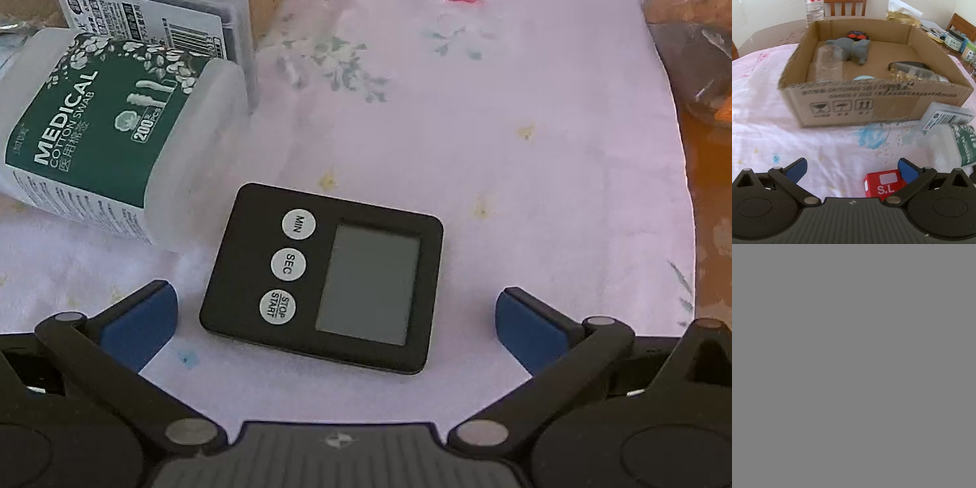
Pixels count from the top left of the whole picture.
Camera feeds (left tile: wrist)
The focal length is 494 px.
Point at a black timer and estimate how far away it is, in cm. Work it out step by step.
Location: (329, 274)
Edge pixels: (217, 257), (434, 297)
Size in the image = sqrt((434 - 217)^2 + (297 - 257)^2) = 221 px
Physical size: about 6.7 cm
Depth = focal length * physical size / size in the image = 494 * 6.7 / 221 = 15.0 cm
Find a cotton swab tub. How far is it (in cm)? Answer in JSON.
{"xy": [103, 131], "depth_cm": 13.2}
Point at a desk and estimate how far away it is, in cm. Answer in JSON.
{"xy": [487, 52], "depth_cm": 20.5}
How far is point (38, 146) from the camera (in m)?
0.129
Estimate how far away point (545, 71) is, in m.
0.200
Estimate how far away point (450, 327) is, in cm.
14.5
